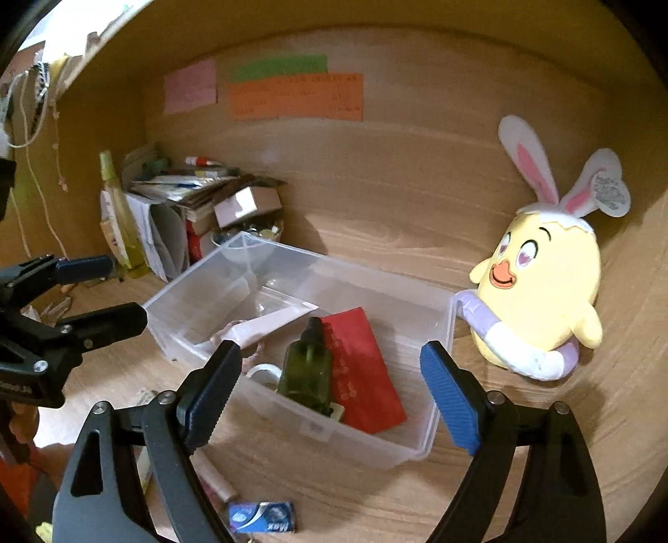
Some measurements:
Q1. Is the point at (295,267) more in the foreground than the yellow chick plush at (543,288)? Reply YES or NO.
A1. NO

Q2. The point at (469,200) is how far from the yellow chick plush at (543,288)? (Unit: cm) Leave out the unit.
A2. 15.7

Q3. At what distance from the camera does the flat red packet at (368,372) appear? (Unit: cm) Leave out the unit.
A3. 22.5

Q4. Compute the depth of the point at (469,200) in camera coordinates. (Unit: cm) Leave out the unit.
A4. 28.1

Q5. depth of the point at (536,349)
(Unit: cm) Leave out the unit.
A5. 16.1

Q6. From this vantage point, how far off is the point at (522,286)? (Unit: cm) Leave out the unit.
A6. 18.3

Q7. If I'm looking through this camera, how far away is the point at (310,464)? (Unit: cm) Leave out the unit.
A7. 16.9

